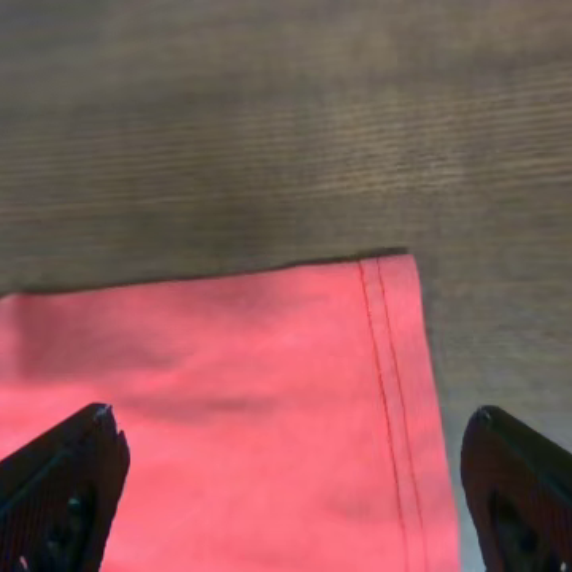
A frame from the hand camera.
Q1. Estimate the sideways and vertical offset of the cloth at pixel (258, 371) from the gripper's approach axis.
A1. left: 0.5 in / down: 1.2 in

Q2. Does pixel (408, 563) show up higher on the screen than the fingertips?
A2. no

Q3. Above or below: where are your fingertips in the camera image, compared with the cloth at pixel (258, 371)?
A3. below

